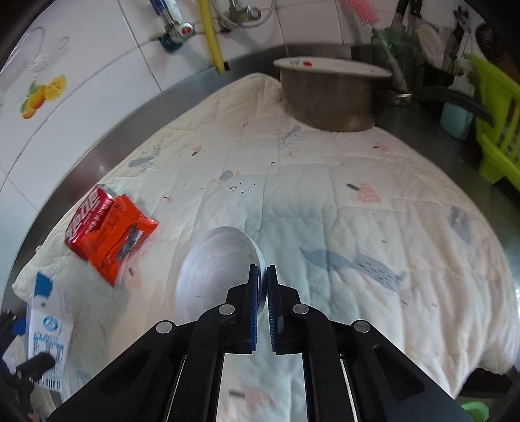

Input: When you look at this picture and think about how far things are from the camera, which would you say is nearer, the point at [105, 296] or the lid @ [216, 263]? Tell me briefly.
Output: Pretty sure it's the lid @ [216, 263].
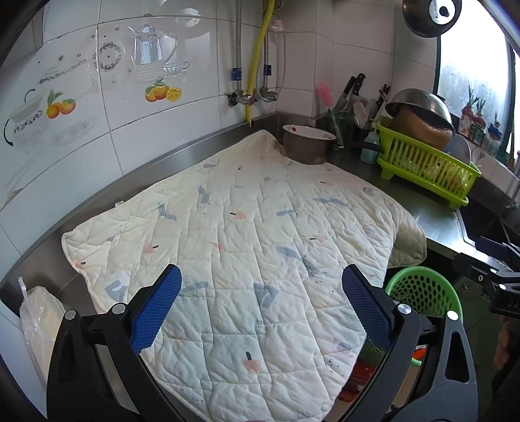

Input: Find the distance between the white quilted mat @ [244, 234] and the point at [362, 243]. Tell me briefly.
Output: Approximately 24.2 centimetres.
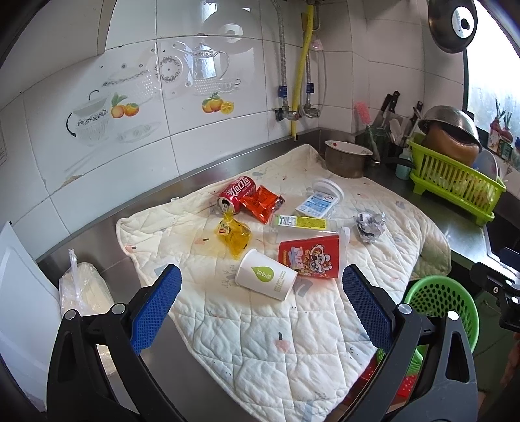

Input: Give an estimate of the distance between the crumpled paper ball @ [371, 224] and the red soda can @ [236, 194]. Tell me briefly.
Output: Around 32.0 centimetres, point to point.
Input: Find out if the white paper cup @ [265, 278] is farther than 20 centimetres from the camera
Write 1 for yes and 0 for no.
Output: 1
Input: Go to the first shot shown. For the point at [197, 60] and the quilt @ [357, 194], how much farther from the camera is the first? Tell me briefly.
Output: 8.4 centimetres behind.
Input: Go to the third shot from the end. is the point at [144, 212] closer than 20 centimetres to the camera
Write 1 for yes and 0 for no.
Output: 0
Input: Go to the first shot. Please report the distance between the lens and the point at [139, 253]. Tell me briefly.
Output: The point at [139, 253] sits about 21.5 centimetres away.
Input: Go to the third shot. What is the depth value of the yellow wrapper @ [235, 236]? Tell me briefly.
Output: About 38.6 centimetres.
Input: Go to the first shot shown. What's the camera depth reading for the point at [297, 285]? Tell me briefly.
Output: Somewhere near 15.3 centimetres.
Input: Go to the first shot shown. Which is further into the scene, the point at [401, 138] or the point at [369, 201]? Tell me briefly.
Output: The point at [401, 138] lies farther out.
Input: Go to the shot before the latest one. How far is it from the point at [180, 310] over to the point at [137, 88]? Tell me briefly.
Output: Looks like 43.8 centimetres.
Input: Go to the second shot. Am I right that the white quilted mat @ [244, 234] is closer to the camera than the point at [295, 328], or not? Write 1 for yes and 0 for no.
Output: 0
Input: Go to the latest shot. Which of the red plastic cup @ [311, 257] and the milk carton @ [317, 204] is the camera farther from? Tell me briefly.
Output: the milk carton
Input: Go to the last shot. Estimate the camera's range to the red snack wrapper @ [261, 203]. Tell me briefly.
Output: Around 48.4 centimetres.
